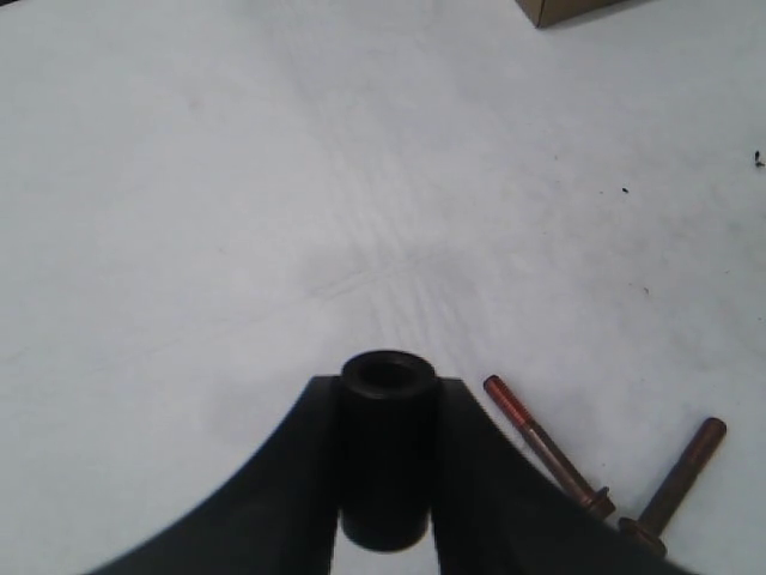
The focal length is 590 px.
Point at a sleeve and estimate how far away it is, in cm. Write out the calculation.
Position in the image: (385, 461)
Edges: (384, 552), (392, 352)
Size in the image = √((392 − 384)² + (552 − 352)²) = 200 px
True size ≈ 3.7 cm
Distance = focal length × true size ÷ size in the image = 590 × 3.7 ÷ 200 = 10.9 cm
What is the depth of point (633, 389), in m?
0.280
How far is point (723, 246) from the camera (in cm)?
31.4
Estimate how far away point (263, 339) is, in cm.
29.7
